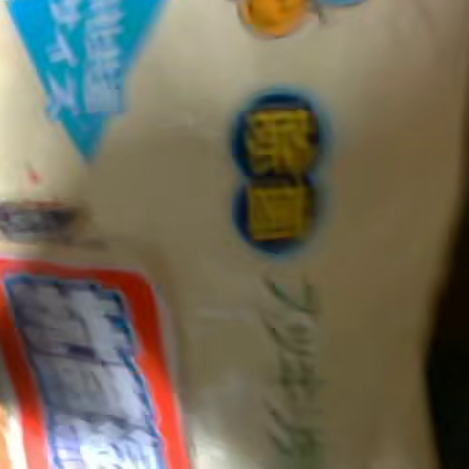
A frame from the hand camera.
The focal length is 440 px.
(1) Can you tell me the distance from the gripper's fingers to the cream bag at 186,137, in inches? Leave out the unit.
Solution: 2.3
